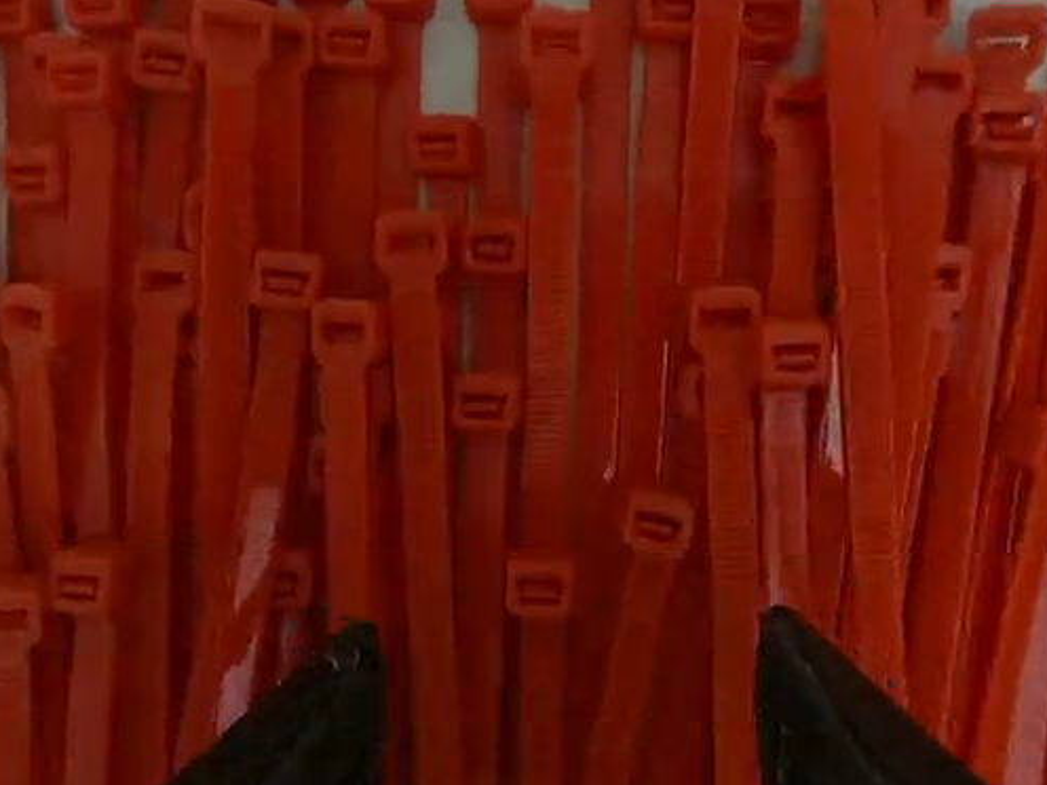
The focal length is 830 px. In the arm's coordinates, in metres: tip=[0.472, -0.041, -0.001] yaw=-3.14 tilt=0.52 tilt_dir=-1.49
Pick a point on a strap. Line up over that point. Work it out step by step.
Strap: at (657, 530)
Spot straight below the gripper: (577, 625)
Error right in the picture ~ 0.010 m
Error up in the picture ~ 0.013 m
Picture right, in the arm's axes = (cos(yaw), sin(yaw)) = (cos(-3.14), sin(-3.14)) = (-1.000, -0.002)
Picture up, in the arm's axes = (-sin(yaw), cos(yaw)) = (0.002, -1.000)
Move = error right * picture right + error up * picture up = 0.010 * (-1.000, -0.002) + 0.013 * (0.002, -1.000) = (-0.010, -0.013) m
New position = tip + move = (0.472, -0.041) + (-0.010, -0.013) = (0.462, -0.054) m
Length of the move = sqrt((-0.010)**2 + (-0.013)**2) = 0.016 m
Lined up before the move (within 0.02 m)? 0.016 < 0.02, so yes
